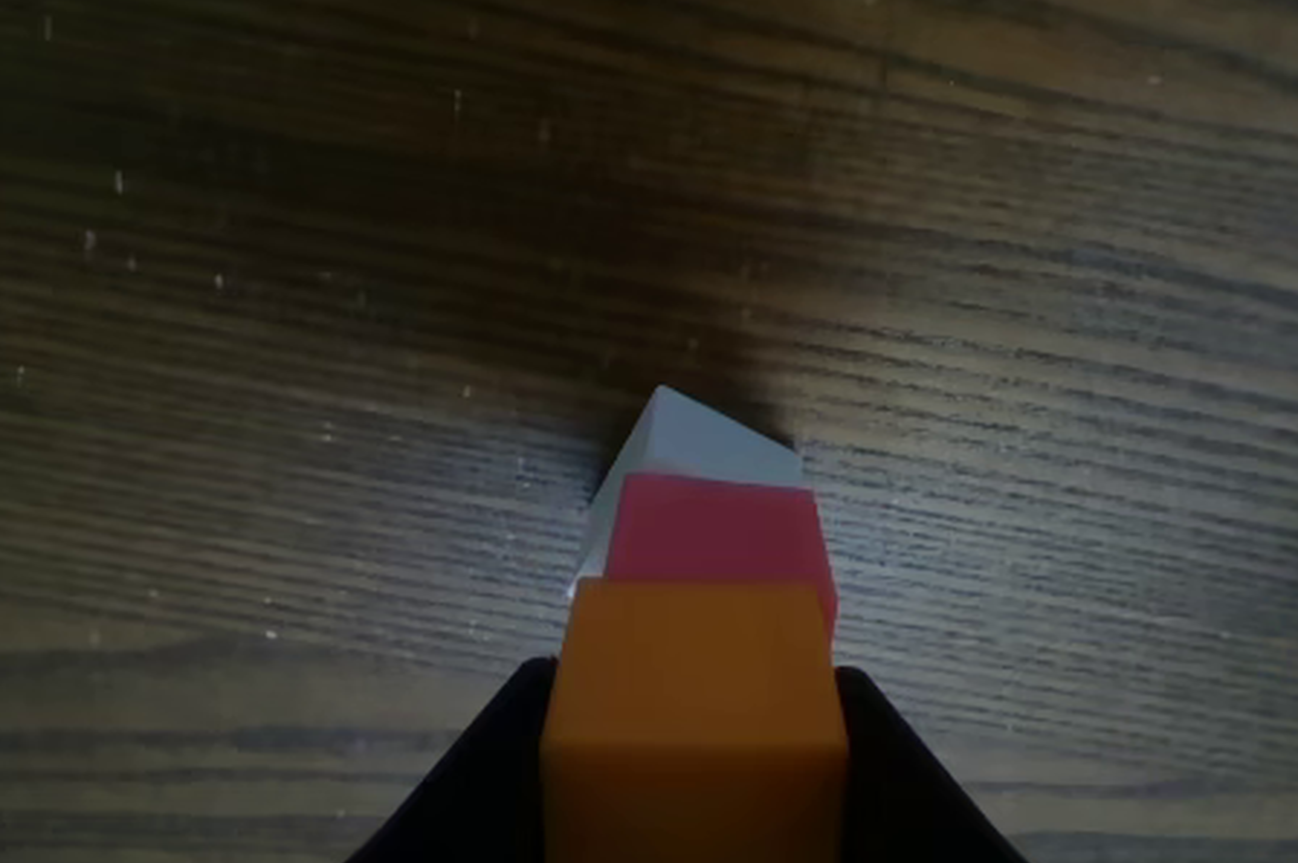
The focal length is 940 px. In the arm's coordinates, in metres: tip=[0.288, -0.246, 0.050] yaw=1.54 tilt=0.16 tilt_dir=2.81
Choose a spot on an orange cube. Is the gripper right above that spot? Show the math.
Orange cube: at (693, 682)
Spot straight below the gripper: (682, 726)
Error right in the picture ≈ 0.001 m
Error up in the picture ≈ 0.011 m
Picture right, in the arm's axes = (cos(yaw), sin(yaw)) = (cos(1.54), sin(1.54)) = (0.031, 1.000)
Picture up, in the arm's axes = (-sin(yaw), cos(yaw)) = (-1.000, 0.031)
Move = error right · picture right + error up · picture up = 0.001 · (0.031, 1.000) + 0.011 · (-1.000, 0.031) = (-0.011, 0.001) m
Goal = tip + move = (0.288, -0.246) + (-0.011, 0.001) = (0.277, -0.245) m
Distance to move = √((-0.011)² + 0.001²) = 0.011 m
Lined up (within 0.02 m)? 0.011 < 0.02, so yes
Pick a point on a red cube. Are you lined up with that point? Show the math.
Red cube: at (711, 551)
Spot straight below the gripper: (682, 726)
Error right in the picture ≈ 0.003 m
Error up in the picture ≈ 0.009 m
Picture right, in the arm's axes = (cos(yaw), sin(yaw)) = (cos(1.54), sin(1.54)) = (0.031, 1.000)
Picture up, in the arm's axes = (-sin(yaw), cos(yaw)) = (-1.000, 0.031)
Move = error right · picture right + error up · picture up = 0.003 · (0.031, 1.000) + 0.009 · (-1.000, 0.031) = (-0.009, 0.003) m
Goal = tip + move = (0.288, -0.246) + (-0.009, 0.003) = (0.279, -0.243) m
Distance to move = √((-0.009)² + 0.003²) = 0.009 m
Lined up (within 0.02 m)? 0.009 < 0.02, so yes
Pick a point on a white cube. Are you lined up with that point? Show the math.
White cube: at (708, 444)
Spot straight below the gripper: (682, 726)
Error right in the picture ≈ 0.003 m
Error up in the picture ≈ 0.011 m
Picture right, in the arm's axes = (cos(yaw), sin(yaw)) = (cos(1.54), sin(1.54)) = (0.031, 1.000)
Picture up, in the arm's axes = (-sin(yaw), cos(yaw)) = (-1.000, 0.031)
Move = error right · picture right + error up · picture up = 0.003 · (0.031, 1.000) + 0.011 · (-1.000, 0.031) = (-0.011, 0.003) m
Goal = tip + move = (0.288, -0.246) + (-0.011, 0.003) = (0.277, -0.243) m
Distance to move = √((-0.011)² + 0.003²) = 0.011 m
Lined up (within 0.02 m)? 0.011 < 0.02, so yes
